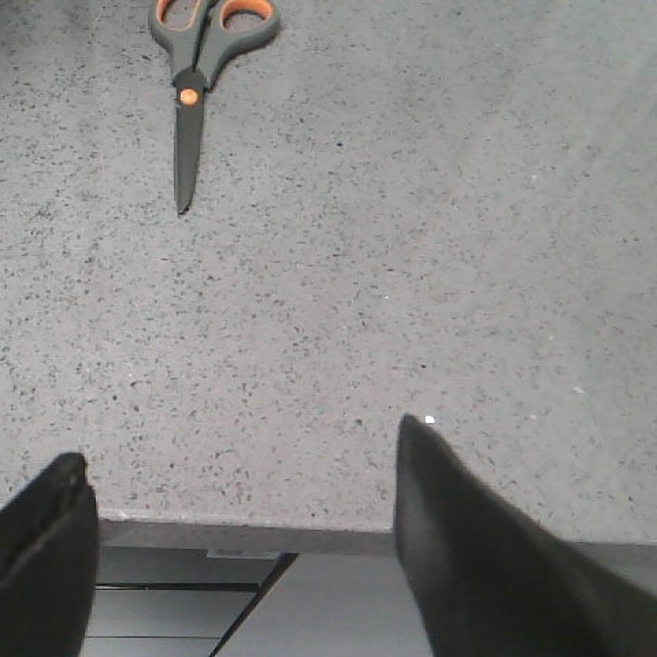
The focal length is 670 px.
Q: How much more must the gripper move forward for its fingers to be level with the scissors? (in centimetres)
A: I'd say 33.6 centimeters.
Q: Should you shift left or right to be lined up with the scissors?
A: I'd say left.
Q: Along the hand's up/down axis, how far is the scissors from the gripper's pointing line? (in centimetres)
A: 7.7 centimeters up in the tool frame.
